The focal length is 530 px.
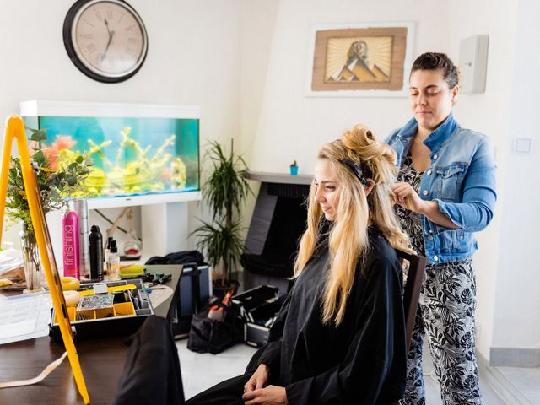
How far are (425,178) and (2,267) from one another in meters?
1.47

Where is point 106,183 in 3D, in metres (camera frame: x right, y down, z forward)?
(-1.00, -0.12, 3.26)

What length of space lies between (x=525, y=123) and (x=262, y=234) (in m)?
1.90

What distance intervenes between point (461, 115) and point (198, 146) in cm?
172

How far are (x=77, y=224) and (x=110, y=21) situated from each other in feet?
6.92

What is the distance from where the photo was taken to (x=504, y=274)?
2.75 metres

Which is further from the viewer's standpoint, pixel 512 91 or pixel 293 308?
pixel 512 91

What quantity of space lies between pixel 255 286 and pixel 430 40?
2040 millimetres

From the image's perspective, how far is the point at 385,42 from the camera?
3.53 meters

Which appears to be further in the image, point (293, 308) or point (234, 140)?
point (234, 140)

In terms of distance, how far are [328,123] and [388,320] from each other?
2.53 m

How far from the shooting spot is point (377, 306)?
1290 mm

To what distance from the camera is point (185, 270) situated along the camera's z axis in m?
3.34

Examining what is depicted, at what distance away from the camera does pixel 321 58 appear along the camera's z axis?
3.66 m

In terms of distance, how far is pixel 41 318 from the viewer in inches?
58.2

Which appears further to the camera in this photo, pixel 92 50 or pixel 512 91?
pixel 92 50

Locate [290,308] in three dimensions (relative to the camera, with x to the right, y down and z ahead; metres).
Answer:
(0.06, 0.31, 1.54)

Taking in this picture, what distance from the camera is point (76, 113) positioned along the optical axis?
3.04m

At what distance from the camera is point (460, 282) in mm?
1757

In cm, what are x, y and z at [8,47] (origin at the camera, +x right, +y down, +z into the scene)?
(-156, -93, 318)

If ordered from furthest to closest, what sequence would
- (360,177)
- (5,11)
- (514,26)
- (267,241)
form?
1. (267,241)
2. (5,11)
3. (514,26)
4. (360,177)

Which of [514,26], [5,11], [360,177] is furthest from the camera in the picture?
[5,11]

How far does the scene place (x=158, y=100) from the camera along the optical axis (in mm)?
3844
